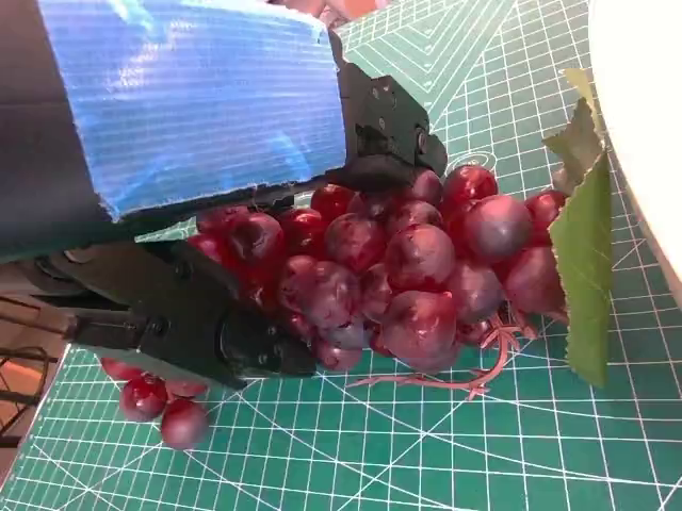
**From the camera, how far is the surface at (429, 216), in cm?**
Roughly 11.6 centimeters.

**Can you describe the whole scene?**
A dark gripper with blue tape on it reaches over a bunch of red grapes on a green mat marked with white lines. A green leaf is beside the bunch, and a few more grapes are at the lower left. Part of a white object with a curved edge shows at the right.

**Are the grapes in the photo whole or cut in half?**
Whole, not cut

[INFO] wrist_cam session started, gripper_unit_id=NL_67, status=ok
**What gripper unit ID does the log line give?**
The gripper unit ID is NL_67.

**What is the distance between the camera and the surface at (439, 327), in cm?**
Roughly 10.2 centimeters.

**i need the depth for the grapes seen at (405, 272)
Report lengths in cm.**
Roughly 10.6 centimeters.

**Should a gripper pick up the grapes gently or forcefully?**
Gently

